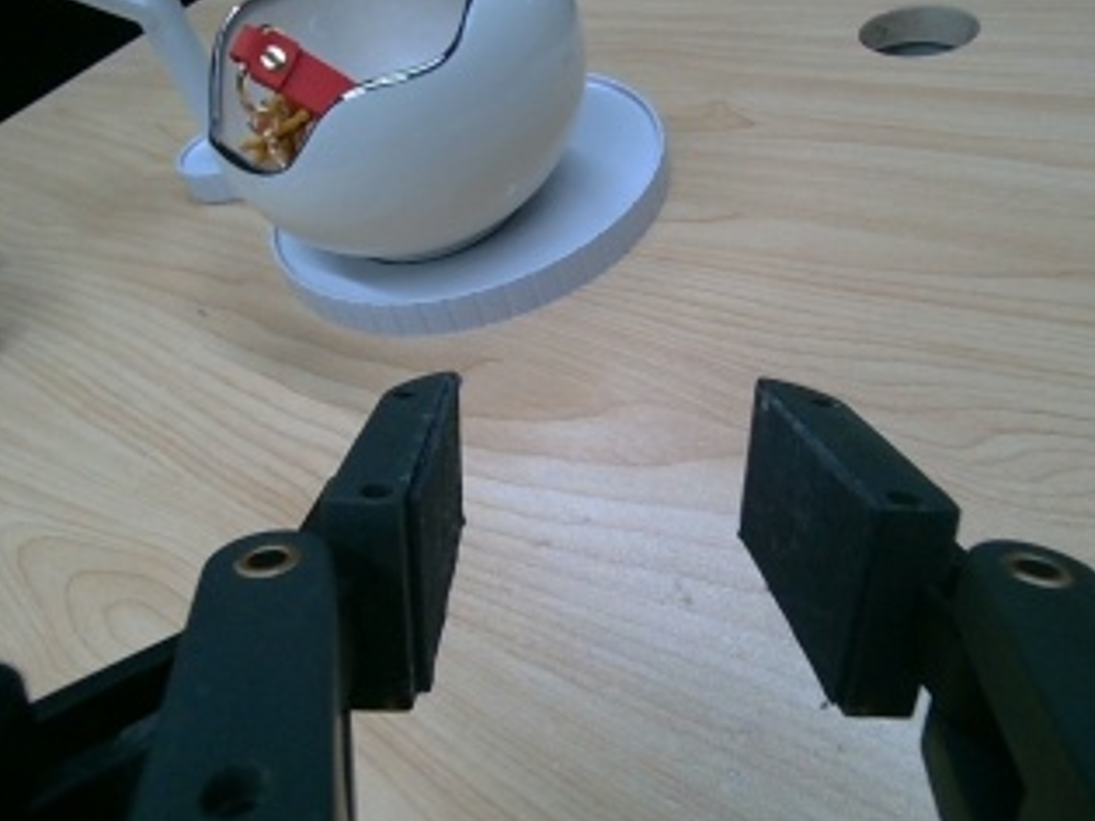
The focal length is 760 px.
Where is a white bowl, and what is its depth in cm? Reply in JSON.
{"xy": [429, 151], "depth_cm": 21.9}
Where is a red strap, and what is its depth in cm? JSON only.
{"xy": [293, 71], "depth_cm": 24.5}
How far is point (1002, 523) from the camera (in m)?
0.18
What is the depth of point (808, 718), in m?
0.16
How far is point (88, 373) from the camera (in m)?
0.30
